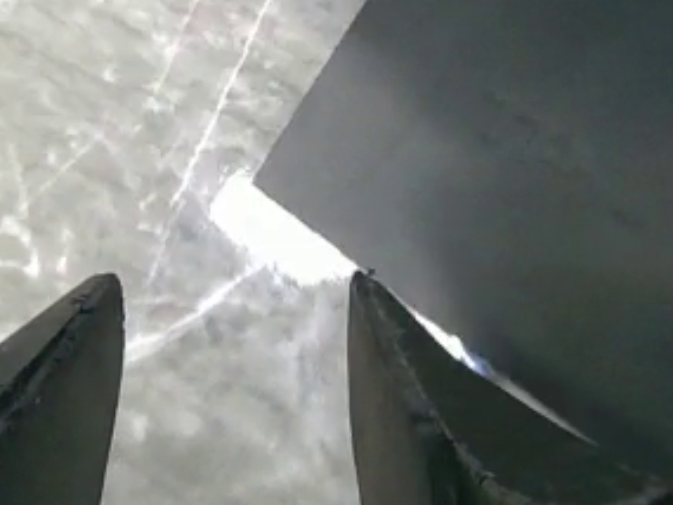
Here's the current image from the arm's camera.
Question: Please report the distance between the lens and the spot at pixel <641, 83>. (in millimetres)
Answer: 212 millimetres or so.

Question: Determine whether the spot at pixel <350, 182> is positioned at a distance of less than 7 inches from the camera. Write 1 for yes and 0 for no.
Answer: 0

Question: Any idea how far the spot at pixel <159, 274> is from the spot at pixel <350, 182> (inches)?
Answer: The distance is about 3.2 inches.

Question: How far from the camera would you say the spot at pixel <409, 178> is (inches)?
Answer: It's 9.1 inches away.

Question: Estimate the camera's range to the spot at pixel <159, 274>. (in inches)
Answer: Approximately 11.3 inches.

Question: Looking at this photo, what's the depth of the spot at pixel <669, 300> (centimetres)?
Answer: 21.2 centimetres, roughly.

